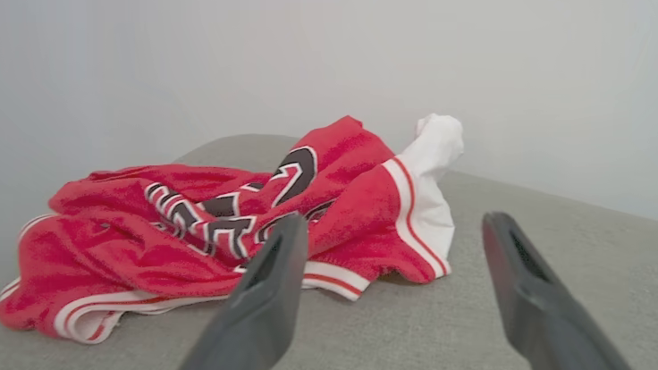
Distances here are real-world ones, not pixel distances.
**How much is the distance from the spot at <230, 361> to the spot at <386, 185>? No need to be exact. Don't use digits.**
Twenty-four centimetres.

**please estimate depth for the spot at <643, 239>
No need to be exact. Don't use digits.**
Thirty-nine centimetres.

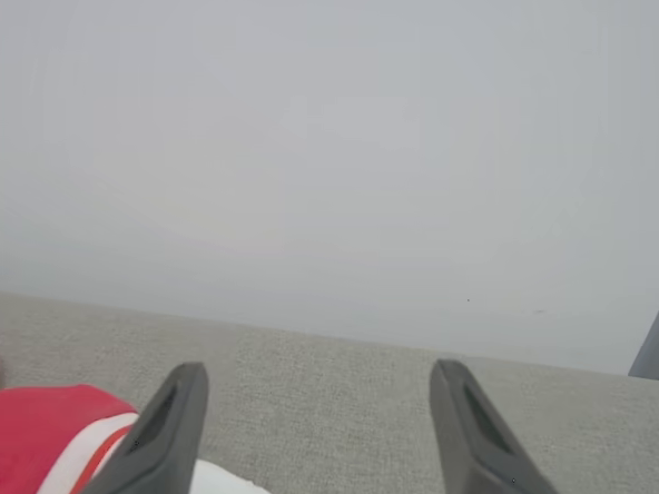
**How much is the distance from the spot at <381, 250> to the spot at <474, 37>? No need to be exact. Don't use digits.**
Nineteen centimetres.

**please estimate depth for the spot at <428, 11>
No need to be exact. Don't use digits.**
Forty-one centimetres.

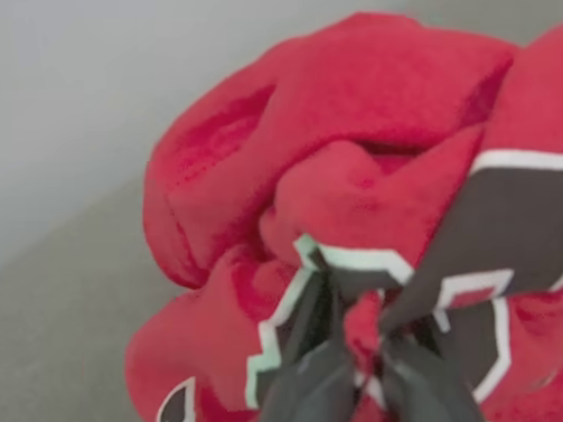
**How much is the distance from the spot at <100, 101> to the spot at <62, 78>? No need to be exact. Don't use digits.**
Four centimetres.

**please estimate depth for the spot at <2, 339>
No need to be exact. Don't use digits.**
Thirty-eight centimetres.

